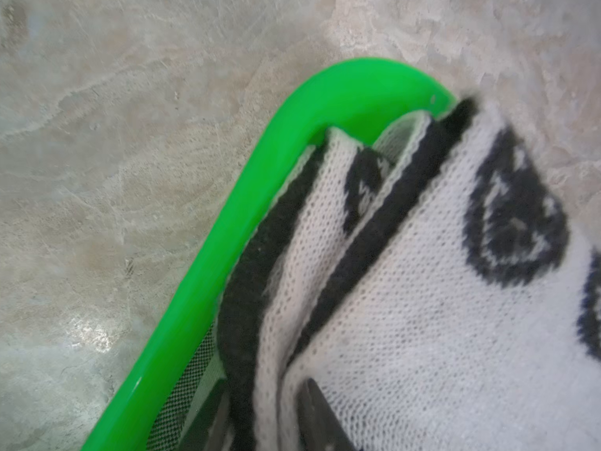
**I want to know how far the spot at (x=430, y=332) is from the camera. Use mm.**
110 mm

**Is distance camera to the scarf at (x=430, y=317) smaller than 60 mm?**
No

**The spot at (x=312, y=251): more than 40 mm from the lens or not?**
Yes

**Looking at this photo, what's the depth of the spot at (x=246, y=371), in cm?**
8.1 cm

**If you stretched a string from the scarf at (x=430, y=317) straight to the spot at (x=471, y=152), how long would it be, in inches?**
2.4 in

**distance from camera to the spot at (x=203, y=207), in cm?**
17.2 cm

